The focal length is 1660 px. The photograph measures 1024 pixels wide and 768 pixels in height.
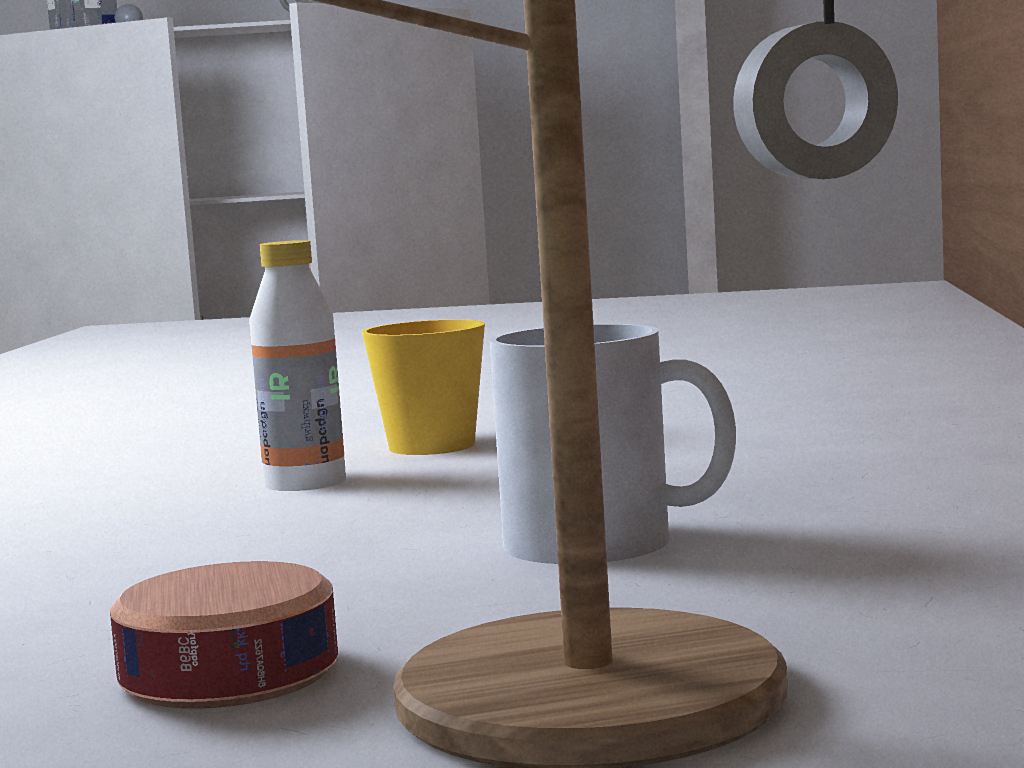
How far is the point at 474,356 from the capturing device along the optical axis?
1.072m

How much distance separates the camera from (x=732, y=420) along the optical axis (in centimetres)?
77.8

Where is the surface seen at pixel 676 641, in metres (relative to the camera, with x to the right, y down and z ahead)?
(0.060, 0.094, 0.605)

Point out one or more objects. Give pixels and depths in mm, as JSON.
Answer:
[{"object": "can", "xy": [224, 634], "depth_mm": 600}, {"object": "mug", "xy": [621, 440], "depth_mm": 772}]

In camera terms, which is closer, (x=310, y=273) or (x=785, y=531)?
(x=785, y=531)

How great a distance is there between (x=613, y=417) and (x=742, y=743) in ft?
0.828

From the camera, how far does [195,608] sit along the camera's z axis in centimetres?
61.3

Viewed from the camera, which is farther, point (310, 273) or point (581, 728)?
point (310, 273)

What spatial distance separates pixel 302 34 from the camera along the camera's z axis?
2.231 meters

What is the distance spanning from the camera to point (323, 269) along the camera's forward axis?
7.484 ft

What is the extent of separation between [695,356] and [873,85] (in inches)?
33.96

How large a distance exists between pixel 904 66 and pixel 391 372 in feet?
8.512

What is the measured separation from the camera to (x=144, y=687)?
0.611 meters

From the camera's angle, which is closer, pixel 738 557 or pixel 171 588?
pixel 171 588

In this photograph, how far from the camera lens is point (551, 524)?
0.778 m

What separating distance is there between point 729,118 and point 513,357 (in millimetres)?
2725

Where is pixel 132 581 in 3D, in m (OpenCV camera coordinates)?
(-0.182, 0.095, 0.798)

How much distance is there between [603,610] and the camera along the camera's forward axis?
58.0 centimetres
